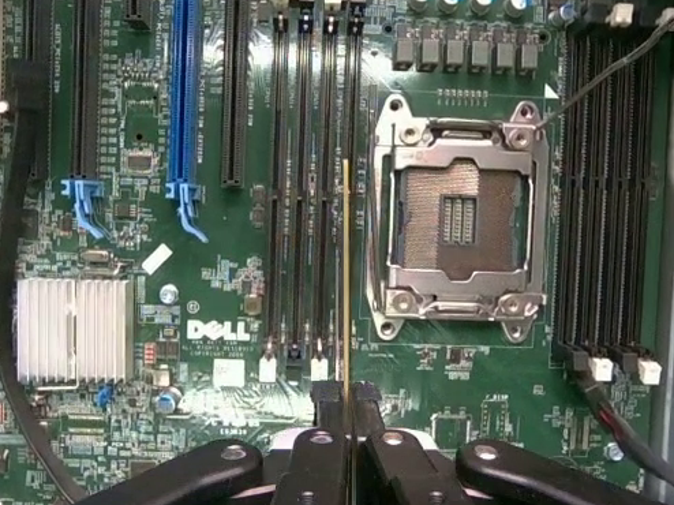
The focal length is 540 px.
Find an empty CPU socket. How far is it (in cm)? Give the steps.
Position in the image: (461, 224)
Edges: (454, 319), (461, 119)
Size in the image = √((461 - 454)² + (319 - 119)²) = 200 px
Actual size ≈ 8.4 cm
Depth = focal length × actual size / size in the image = 540 × 8.4 / 200 = 22.7 cm
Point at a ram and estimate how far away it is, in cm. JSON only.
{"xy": [328, 214], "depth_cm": 22.4}
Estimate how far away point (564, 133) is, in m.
0.23
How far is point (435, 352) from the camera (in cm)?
23.1
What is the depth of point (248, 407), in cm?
22.9
